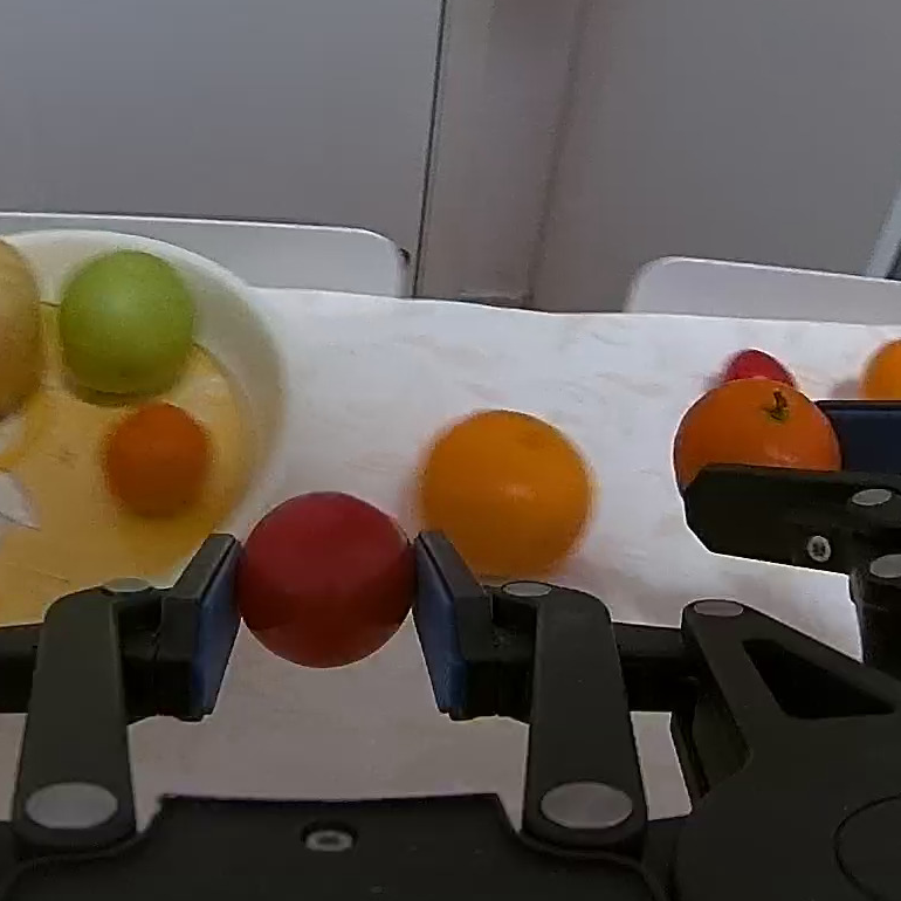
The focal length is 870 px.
- Suppose the robot spins its wrist half a turn around the camera's viewing axis. Would the small tangerine located at 157,459 then appear left or right of the smooth red fruit located at 327,578?
- right
- If the robot exchanged the positions of the green apple and the smooth red fruit located at 327,578, would the smooth red fruit located at 327,578 appear on the right or left of the green apple?
- left
- Sorting items by how far they are from the camera, farthest first, does the green apple come after the smooth red fruit located at 327,578?
- no
- If this photo were placed immediately to the left of another photo, would the green apple be closer to the join than to this photo's outer edge?
- no
- A rangefinder aimed at the smooth red fruit located at 327,578 accidentally measured the green apple instead. Is the resulting reading for the smooth red fruit located at 327,578 too low or too high?
- too high
